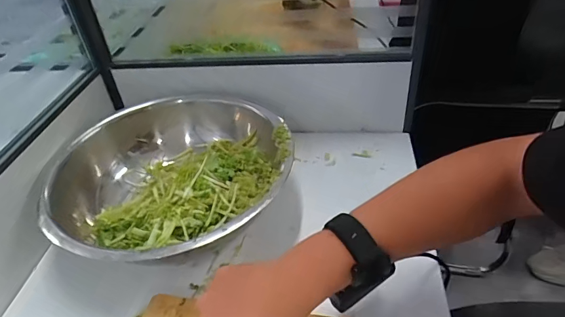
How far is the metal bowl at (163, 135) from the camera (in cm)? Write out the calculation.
Endpoints: (37, 223), (292, 155)
Actual size ≈ 35.2 cm
Apparent size = √((292 − 37)² + (223 − 155)²) = 264 px
Focal length ≈ 400 px
Depth = focal length × actual size / apparent size = 400 × 35.2 / 264 = 53.3 cm
